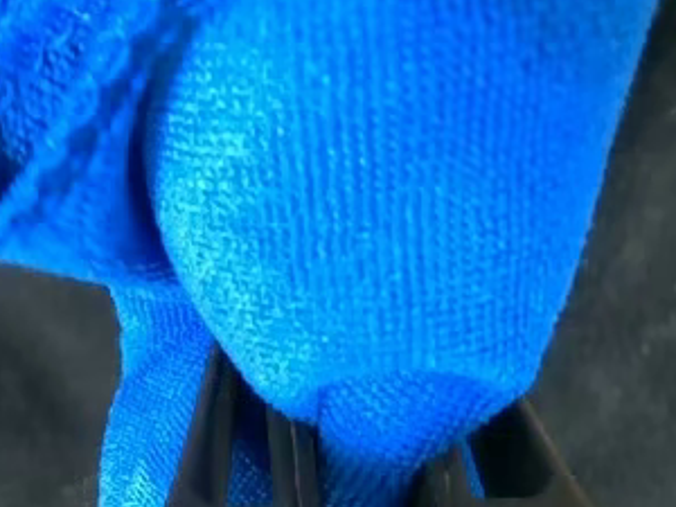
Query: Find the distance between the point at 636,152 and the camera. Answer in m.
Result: 0.12 m
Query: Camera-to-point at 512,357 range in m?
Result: 0.09 m
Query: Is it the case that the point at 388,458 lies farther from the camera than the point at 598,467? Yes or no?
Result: no
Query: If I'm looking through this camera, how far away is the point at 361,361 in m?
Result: 0.08 m
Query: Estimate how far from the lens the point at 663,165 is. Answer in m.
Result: 0.12 m
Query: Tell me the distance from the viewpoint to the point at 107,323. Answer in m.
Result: 0.14 m
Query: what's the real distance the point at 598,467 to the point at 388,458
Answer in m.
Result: 0.09 m
